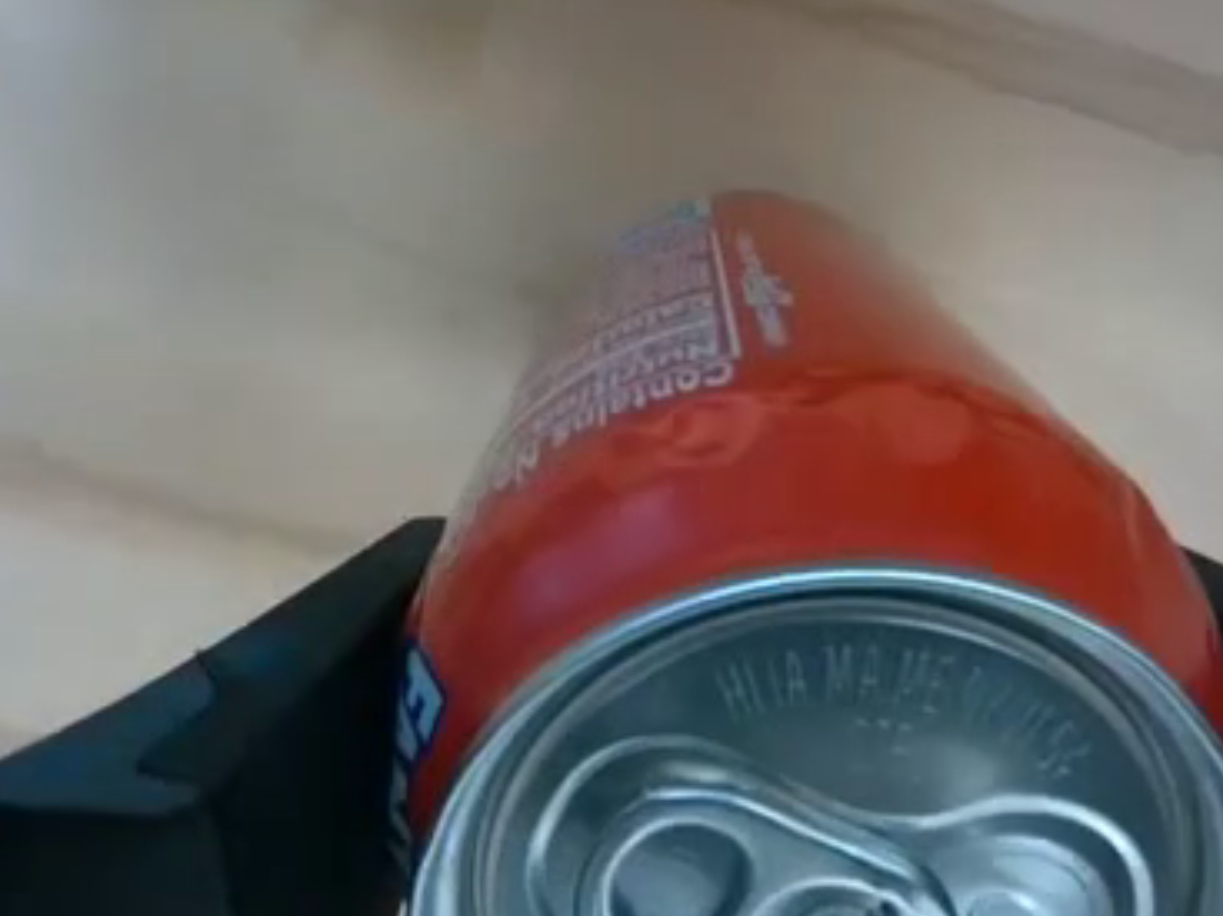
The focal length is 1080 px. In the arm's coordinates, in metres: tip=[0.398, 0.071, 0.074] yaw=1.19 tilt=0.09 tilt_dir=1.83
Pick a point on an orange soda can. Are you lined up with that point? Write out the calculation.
Orange soda can: pixel (774, 444)
Going straight down, the gripper lands at: (782, 571)
Gap right in the picture ~ -0.005 m
Gap up in the picture ~ 0.023 m
Picture right, in the arm's axes = (cos(yaw), sin(yaw)) = (cos(1.19), sin(1.19)) = (0.372, 0.928)
Picture up, in the arm's axes = (-sin(yaw), cos(yaw)) = (-0.928, 0.372)
Move = gap right * picture right + gap up * picture up = -0.005 * (0.372, 0.928) + 0.023 * (-0.928, 0.372) = (-0.023, 0.004) m
Target = tip + move = (0.398, 0.071) + (-0.023, 0.004) = (0.375, 0.075) m
Distance to move = sqrt((-0.023)**2 + 0.004**2) = 0.023 m
Lined up (within 0.02 m)? 0.023 >= 0.02, so no
